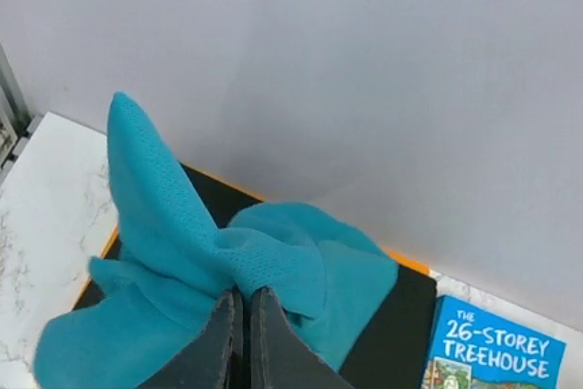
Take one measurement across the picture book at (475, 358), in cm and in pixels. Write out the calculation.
True size ≈ 13.1 cm
Edges: (430, 349), (557, 375)
Apparent size = √((557 - 430)² + (375 - 349)²) = 130 px
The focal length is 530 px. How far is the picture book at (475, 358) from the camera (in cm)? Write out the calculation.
Distance from the camera = focal length · true size / apparent size = 530 · 13.1 / 130 = 53.4 cm
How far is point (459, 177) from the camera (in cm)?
40.4
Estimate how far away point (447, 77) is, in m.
0.322
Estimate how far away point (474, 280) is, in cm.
54.3
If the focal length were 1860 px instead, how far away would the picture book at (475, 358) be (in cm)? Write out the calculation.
Distance from the camera = focal length · true size / apparent size = 1860 · 13.1 / 130 = 187.4 cm
